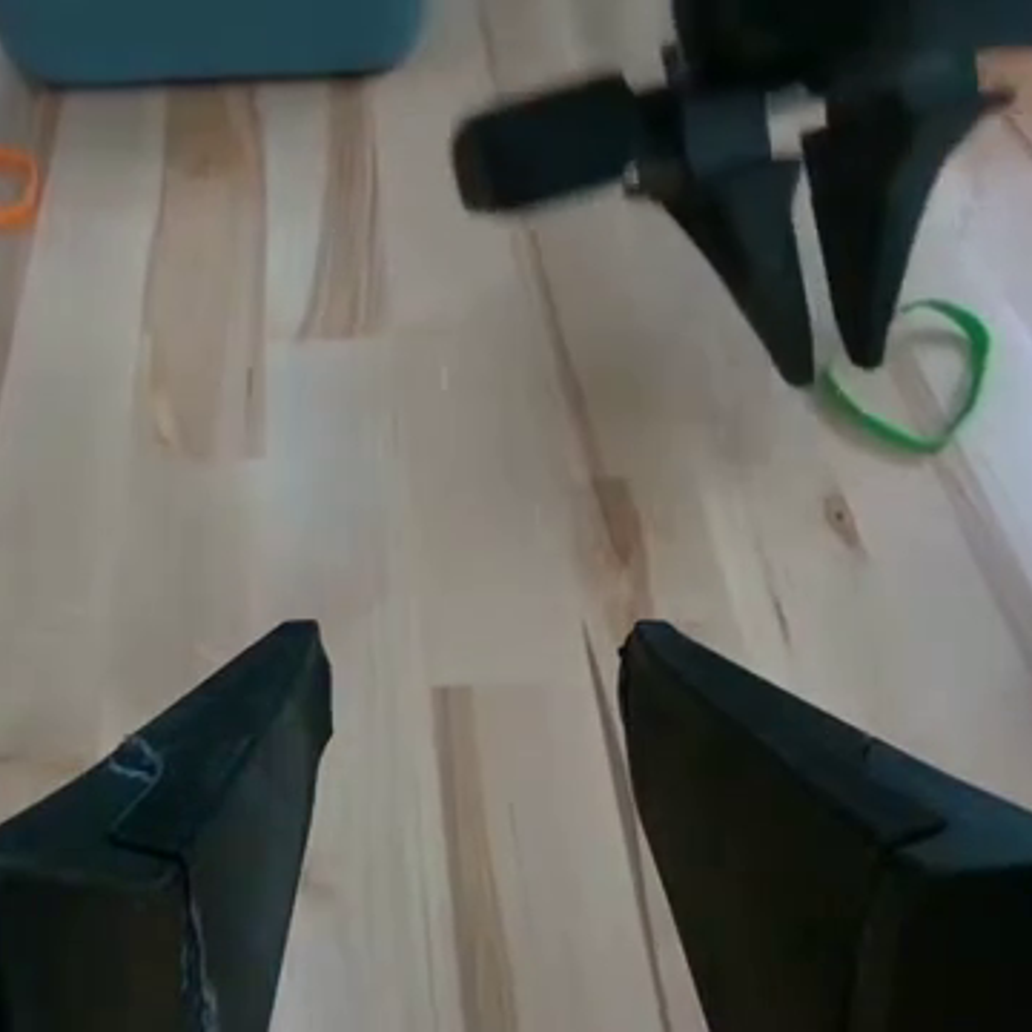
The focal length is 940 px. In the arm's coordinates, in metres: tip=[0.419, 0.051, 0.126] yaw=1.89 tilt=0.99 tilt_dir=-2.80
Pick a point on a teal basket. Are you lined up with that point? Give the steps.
Teal basket: pixel (75, 47)
Going straight down, the gripper lands at: (462, 925)
Error right in the picture ≈ -0.147 m
Error up in the picture ≈ 0.323 m
Picture right, in the arm's axes = (cos(yaw), sin(yaw)) = (cos(1.89), sin(1.89)) = (-0.314, 0.949)
Picture up, in the arm's axes = (-sin(yaw), cos(yaw)) = (-0.949, -0.314)
Move = error right × picture right + error up × picture up = -0.147 × (-0.314, 0.949) + 0.323 × (-0.949, -0.314) = (-0.260, -0.241) m
New position = tip + move = (0.419, 0.051) + (-0.260, -0.241) = (0.159, -0.190) m
Length of the move = √((-0.260)² + (-0.241)²) = 0.355 m
Lined up (within 0.02 m)? 0.355 ≥ 0.02, so no
